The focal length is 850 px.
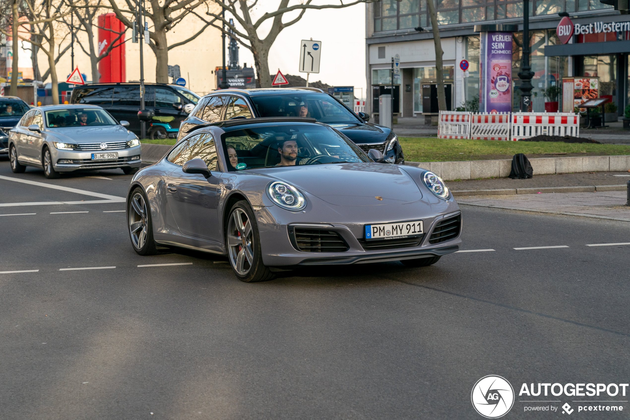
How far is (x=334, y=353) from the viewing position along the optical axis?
4844mm

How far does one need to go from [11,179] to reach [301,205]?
1348 centimetres

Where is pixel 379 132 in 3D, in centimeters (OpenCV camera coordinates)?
(101, -120, 1325)

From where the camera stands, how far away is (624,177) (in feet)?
50.4

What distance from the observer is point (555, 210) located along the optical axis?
11633mm

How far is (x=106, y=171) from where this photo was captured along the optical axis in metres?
20.4

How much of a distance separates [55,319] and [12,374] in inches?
51.6

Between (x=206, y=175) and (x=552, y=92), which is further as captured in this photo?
(x=552, y=92)

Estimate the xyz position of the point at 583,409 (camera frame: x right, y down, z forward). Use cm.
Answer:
(123, 91, 387)

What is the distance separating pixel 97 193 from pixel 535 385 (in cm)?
1202

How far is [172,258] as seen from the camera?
8391 mm

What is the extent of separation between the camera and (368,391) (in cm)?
413

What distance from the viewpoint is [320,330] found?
5.39m

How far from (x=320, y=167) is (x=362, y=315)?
6.17ft

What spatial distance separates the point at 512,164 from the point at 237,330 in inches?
439

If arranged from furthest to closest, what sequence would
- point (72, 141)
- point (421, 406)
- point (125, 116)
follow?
point (125, 116), point (72, 141), point (421, 406)

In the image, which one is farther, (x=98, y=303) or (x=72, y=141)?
(x=72, y=141)

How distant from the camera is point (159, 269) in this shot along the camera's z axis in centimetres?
780

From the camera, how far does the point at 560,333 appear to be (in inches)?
205

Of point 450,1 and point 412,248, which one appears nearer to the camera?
point 412,248

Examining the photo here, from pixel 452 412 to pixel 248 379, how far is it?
1.10m

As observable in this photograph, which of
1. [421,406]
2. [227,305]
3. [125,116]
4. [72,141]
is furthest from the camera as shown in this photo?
[125,116]

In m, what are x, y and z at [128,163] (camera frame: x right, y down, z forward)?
(-4.04, -1.01, 18.34)
